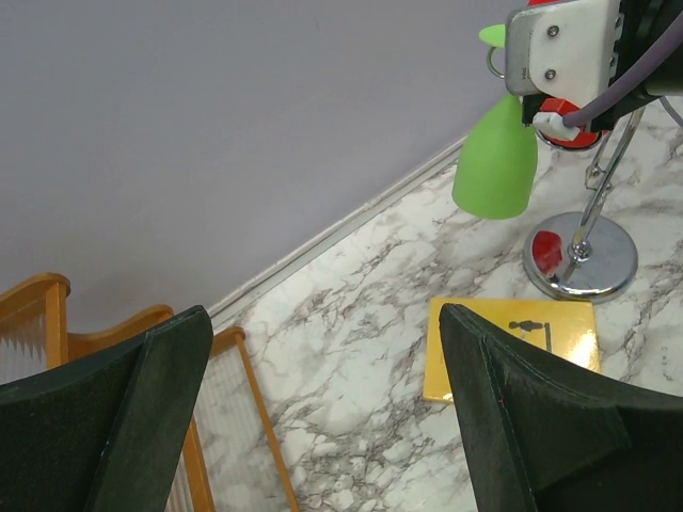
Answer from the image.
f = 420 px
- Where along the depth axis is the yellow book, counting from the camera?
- 547 mm
